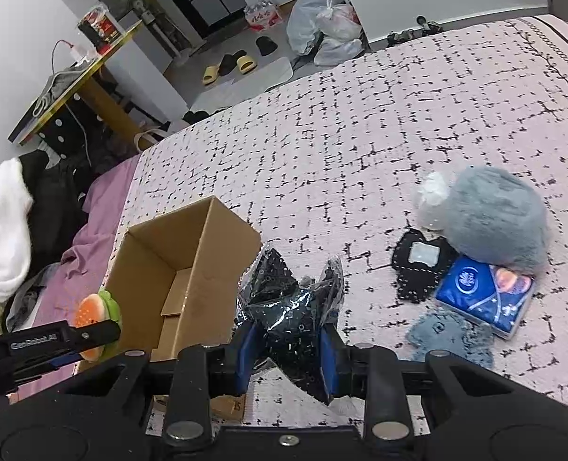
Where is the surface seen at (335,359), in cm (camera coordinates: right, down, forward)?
(1.5, 3.8, 9.8)

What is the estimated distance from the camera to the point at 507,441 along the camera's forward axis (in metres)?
0.04

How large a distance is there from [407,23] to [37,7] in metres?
1.76

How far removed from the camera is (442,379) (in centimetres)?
7.2

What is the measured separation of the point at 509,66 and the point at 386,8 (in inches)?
43.49

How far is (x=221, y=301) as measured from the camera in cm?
29.1

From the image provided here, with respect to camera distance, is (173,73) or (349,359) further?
(173,73)

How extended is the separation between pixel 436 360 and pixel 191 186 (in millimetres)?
535

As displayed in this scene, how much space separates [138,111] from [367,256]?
5.512 feet

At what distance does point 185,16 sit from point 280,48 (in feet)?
5.13

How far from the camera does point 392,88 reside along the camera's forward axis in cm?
46.7

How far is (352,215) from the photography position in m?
0.37

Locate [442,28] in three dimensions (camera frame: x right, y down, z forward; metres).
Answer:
(0.624, -0.817, 1.126)

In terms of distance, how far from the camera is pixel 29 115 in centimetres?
127.0

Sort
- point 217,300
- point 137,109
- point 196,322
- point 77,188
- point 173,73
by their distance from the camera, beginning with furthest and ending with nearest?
1. point 173,73
2. point 137,109
3. point 77,188
4. point 217,300
5. point 196,322

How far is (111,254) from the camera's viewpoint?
0.61 m

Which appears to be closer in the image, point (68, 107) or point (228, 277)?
point (228, 277)

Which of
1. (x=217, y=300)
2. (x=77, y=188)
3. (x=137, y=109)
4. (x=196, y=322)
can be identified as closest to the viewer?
(x=196, y=322)

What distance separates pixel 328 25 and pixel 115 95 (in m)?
1.07

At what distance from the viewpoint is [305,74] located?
1542mm

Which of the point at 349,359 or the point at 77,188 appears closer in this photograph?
the point at 349,359

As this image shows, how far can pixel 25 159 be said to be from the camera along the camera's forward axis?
0.67m

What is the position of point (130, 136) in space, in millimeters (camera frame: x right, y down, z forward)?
(-526, -327, 1094)
